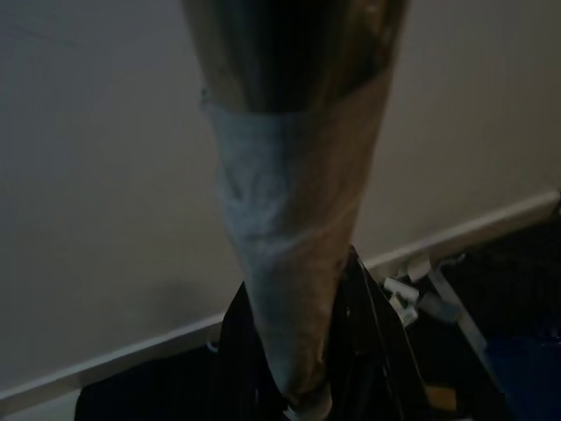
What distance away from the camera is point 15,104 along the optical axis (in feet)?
1.20

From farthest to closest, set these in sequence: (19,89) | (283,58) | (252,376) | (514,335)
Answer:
1. (514,335)
2. (19,89)
3. (283,58)
4. (252,376)

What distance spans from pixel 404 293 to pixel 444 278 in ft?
0.34

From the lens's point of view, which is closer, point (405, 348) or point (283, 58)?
point (405, 348)

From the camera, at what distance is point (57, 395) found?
2.612 ft

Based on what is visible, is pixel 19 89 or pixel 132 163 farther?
pixel 132 163

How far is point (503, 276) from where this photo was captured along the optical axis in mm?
795

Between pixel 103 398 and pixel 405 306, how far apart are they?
689 mm

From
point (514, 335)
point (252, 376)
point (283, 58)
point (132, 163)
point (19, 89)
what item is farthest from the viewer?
point (514, 335)

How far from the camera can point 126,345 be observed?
2.474ft

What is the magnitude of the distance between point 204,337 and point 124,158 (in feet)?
1.60

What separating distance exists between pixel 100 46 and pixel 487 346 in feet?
2.69

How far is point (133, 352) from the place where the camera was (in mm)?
764

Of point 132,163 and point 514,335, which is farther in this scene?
point 514,335

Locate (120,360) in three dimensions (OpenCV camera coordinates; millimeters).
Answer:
(-348, 330, 769)

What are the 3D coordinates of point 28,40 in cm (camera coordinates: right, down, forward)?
(-23.3, -15.2, 33.1)

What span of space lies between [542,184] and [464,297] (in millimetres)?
299

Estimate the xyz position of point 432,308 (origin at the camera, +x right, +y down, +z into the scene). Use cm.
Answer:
(32.5, 22.0, 77.4)

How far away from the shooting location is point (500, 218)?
0.80 m

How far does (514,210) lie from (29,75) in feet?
2.96

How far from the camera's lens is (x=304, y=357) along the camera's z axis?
69 millimetres

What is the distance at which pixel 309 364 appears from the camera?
7.0 cm

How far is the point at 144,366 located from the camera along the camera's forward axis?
0.81m
